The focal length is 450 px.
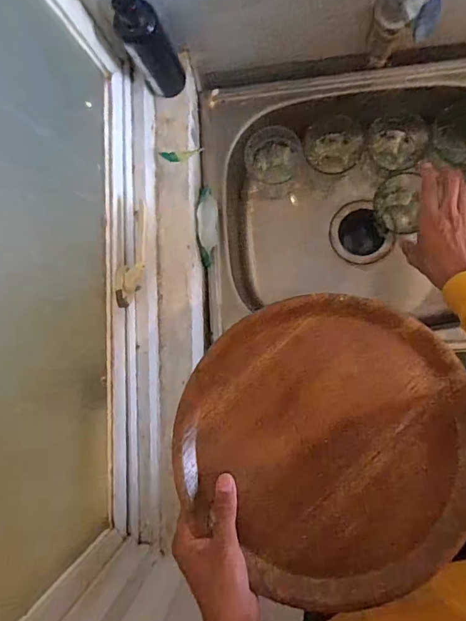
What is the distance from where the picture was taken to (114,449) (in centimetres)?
54.4

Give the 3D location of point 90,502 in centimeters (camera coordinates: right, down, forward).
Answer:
(-15.8, 21.3, 49.9)

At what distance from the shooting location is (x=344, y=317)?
439mm

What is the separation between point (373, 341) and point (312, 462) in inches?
5.37

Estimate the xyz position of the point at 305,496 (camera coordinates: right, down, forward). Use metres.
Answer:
(0.073, 0.186, 0.442)

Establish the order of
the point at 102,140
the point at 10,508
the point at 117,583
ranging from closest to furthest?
the point at 10,508 < the point at 117,583 < the point at 102,140

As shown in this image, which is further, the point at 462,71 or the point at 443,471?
the point at 462,71

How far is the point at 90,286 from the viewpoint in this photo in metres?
0.527

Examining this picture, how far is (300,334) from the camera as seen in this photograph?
445 millimetres

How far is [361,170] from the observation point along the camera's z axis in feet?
2.455

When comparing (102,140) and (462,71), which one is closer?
(102,140)

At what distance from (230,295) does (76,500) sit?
329mm

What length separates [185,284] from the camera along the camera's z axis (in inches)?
24.02

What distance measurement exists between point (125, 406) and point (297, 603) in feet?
0.955

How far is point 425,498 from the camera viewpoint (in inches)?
16.66

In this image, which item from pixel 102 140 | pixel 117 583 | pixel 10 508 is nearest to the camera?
pixel 10 508

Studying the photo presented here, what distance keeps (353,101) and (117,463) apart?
0.620 metres

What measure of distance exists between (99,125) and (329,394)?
1.338ft

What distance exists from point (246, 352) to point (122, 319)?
196 millimetres

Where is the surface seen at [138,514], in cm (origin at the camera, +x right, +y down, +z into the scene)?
(-12.0, 26.1, 57.4)

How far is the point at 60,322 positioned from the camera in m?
0.490

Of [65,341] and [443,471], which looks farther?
[65,341]

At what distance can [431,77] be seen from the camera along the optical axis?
64.5 cm
